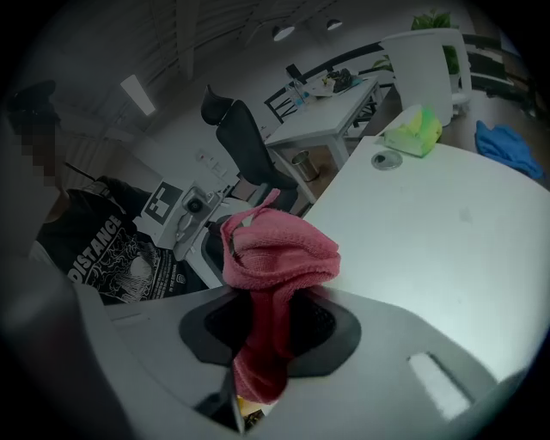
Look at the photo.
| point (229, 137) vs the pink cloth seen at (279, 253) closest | the pink cloth seen at (279, 253) |
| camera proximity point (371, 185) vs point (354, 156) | point (371, 185) |
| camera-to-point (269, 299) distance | 3 inches |
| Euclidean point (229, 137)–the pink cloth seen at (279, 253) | 35 inches |
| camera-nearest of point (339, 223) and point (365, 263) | point (365, 263) |
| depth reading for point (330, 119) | 18 inches |
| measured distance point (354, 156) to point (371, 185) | 4 inches |
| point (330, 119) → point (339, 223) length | 20 inches |
